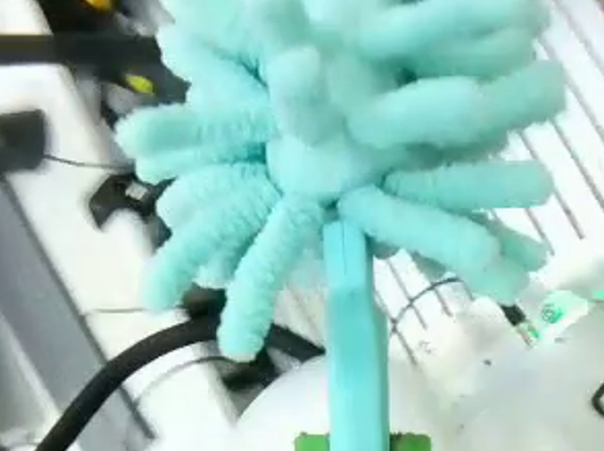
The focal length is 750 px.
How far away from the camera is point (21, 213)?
34.98 inches

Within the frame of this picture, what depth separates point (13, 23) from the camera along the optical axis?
85.7 cm

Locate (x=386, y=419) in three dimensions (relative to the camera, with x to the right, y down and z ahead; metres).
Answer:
(0.013, 0.031, 0.116)

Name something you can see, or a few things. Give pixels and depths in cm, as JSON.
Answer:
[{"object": "duster", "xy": [341, 25], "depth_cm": 10.6}]

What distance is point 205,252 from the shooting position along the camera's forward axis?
0.407 ft

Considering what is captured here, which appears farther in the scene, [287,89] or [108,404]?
[108,404]

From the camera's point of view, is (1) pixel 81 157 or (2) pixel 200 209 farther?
(1) pixel 81 157

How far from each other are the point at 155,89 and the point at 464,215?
758 millimetres

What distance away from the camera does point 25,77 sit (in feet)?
2.810

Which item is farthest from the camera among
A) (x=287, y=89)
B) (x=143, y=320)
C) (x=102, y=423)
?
(x=102, y=423)

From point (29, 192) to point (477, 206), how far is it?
844mm

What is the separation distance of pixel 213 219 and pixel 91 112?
0.766 m

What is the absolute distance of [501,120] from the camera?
106 mm

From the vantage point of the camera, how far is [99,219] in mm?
790

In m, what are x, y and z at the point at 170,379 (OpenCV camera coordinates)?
(-0.142, 0.163, 0.774)

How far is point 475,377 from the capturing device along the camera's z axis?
58.7cm

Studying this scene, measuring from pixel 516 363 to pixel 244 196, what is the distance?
458 mm

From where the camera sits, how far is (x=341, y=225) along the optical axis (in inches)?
4.46
